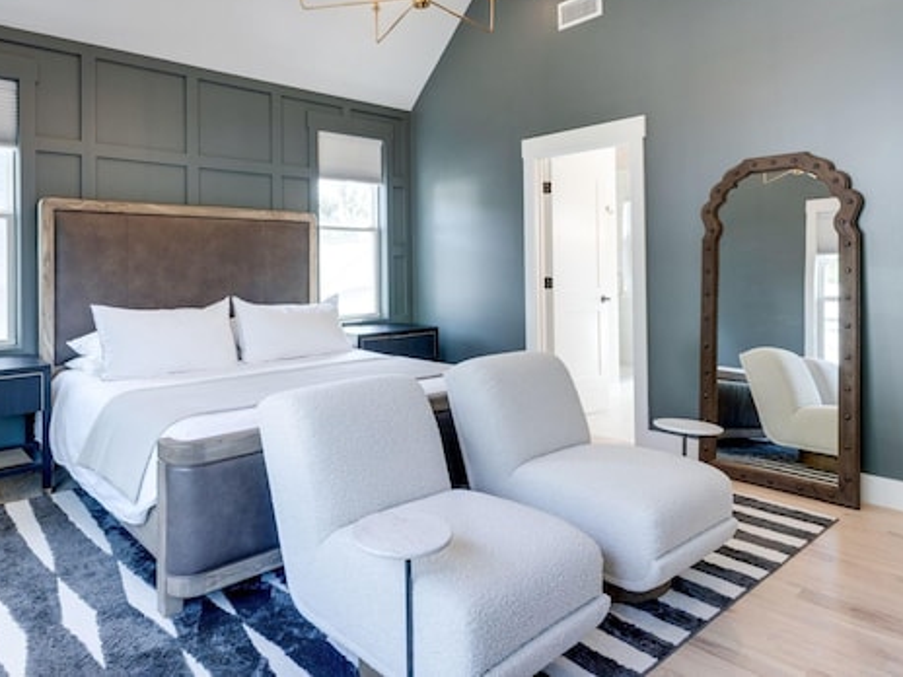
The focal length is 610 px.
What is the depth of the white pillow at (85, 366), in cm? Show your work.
Edge pixels: (64, 363), (101, 369)
Real size ≈ 22.1 cm
Size in pixels = sqrt((101 - 64)^2 + (369 - 363)^2) = 37 px
Depth = focal length * real size / size in pixels = 610 * 22.1 / 37 = 364.4 cm
